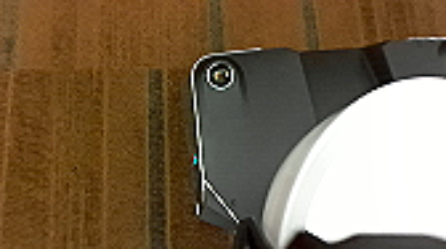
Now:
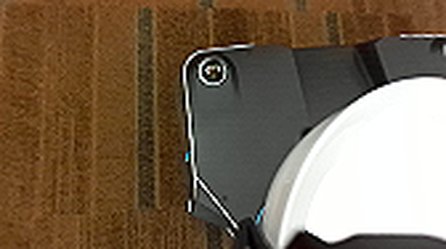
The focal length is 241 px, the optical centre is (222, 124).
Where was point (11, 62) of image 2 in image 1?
[20, 132]
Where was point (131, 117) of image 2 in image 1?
[142, 187]
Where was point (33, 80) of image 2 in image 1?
[42, 151]
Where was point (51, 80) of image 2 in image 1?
[61, 150]
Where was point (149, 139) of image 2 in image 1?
[161, 210]
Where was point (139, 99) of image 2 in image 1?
[150, 167]
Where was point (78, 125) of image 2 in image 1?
[88, 197]
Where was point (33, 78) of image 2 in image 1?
[42, 148]
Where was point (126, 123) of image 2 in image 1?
[137, 193]
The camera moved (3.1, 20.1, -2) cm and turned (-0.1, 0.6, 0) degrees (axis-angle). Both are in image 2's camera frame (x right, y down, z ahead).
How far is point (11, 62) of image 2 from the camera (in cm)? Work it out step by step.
Same point in image 1: (20, 132)
Lens distortion: small
Corrected for the turn = (20, 132) rotated by (0.1, -0.6, 0) degrees = (16, 132)
Disparity in y = 132 - 62 = 70 px
Pixels from centre = 132 - 124 = 8 px
Depth = (focal length * move down - pixels from centre * move ahead) / disparity = (241 * 20.1 - 8 * (-2)) / 70 = (4844.1 - (-16)) / 70 = 4860.1 / 70 = 69.4 cm
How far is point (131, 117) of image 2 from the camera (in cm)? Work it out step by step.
Same point in image 1: (142, 187)
Lens distortion: small
Corrected for the turn = (142, 187) rotated by (0.1, -0.6, 0) degrees = (139, 187)
Disparity in y = 187 - 117 = 70 px
Pixels from centre = 187 - 124 = 63 px
Depth = (focal length * move down - pixels from centre * move ahead) / disparity = (241 * 20.1 - 63 * (-2)) / 70 = (4844.1 - (-126)) / 70 = 4970.1 / 70 = 71.0 cm
